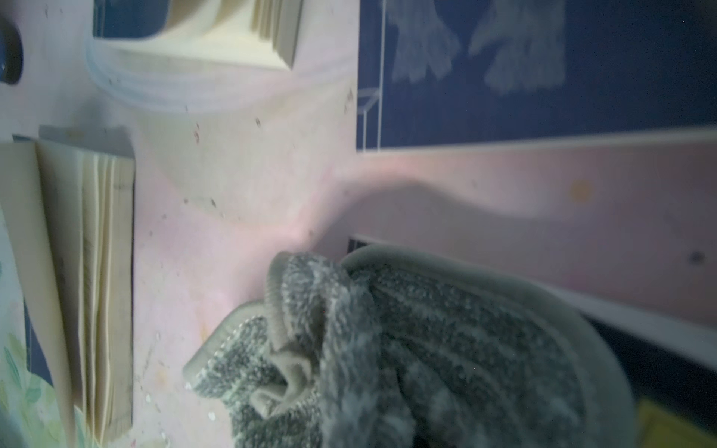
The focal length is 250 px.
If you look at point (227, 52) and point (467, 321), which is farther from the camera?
point (227, 52)

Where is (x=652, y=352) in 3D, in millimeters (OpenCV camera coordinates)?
(85, 33, 72)

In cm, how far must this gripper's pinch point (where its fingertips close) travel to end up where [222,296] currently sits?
9.3

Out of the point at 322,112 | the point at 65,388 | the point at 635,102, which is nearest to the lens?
the point at 635,102

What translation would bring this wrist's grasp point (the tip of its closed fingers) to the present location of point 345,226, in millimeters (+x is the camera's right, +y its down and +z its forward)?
(-10, -51, 13)

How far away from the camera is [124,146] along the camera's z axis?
15.9cm

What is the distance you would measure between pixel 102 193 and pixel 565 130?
225 mm

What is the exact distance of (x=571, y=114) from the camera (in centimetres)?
7.4

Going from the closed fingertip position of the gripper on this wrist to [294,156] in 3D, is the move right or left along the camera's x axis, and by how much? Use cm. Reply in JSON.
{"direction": "left", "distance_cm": 3.4}

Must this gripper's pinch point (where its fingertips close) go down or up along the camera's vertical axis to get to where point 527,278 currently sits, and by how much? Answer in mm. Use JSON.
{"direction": "up", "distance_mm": 35}

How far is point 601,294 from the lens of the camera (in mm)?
75

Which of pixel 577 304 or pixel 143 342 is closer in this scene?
pixel 577 304

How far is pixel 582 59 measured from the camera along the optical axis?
0.07m

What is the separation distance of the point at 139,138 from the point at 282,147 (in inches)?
4.20

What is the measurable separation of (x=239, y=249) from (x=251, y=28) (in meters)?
0.10

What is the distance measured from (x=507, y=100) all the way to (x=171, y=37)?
15.1 centimetres

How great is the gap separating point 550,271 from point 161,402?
23.3 cm

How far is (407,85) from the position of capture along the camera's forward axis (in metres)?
0.09

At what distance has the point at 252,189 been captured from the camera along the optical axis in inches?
4.88

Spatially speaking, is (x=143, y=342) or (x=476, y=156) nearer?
(x=476, y=156)

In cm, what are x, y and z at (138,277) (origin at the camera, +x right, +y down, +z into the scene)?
(-14.5, 3.1, 16.6)

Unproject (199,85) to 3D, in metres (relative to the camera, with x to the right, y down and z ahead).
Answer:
(-0.083, -0.069, 0.131)

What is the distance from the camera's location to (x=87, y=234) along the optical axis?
149 mm

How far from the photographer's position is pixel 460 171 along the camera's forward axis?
88mm

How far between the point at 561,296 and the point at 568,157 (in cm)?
4.0

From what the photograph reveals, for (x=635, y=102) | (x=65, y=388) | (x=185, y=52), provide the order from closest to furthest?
(x=635, y=102)
(x=185, y=52)
(x=65, y=388)

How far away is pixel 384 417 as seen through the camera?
0.199ft
